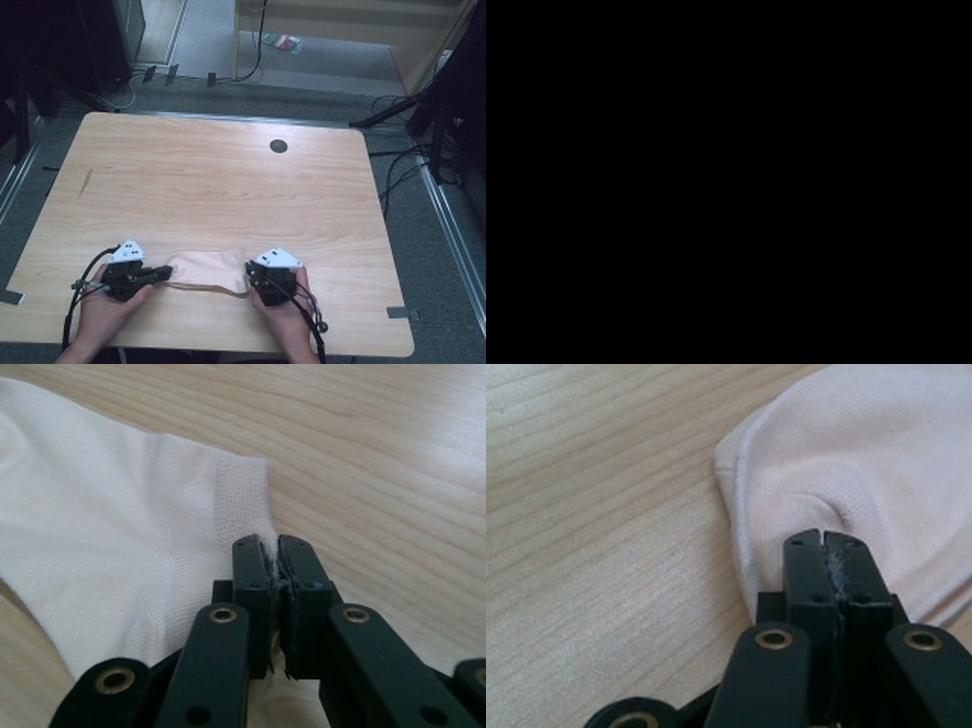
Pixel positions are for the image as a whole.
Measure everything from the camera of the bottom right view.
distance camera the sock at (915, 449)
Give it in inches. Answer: approximately 5.4 inches
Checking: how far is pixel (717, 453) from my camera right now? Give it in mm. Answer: approximately 126 millimeters
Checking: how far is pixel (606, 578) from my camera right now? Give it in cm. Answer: approximately 10.7 centimeters
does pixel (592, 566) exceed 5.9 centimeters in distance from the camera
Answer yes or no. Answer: yes
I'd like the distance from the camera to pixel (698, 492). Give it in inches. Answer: approximately 4.8 inches
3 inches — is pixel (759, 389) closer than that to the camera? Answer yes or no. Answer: no
